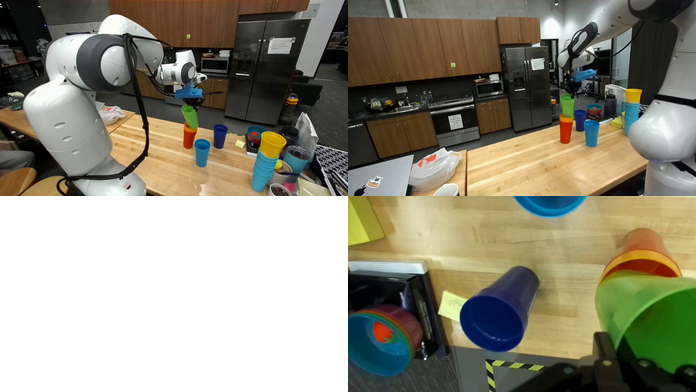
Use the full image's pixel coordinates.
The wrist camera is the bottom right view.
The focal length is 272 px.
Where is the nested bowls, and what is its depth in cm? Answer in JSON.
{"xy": [411, 322], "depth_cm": 47.0}
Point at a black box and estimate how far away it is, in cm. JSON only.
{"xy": [380, 289], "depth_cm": 47.6}
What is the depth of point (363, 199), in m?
0.444
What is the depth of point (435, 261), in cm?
49.3
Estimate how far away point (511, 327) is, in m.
0.418
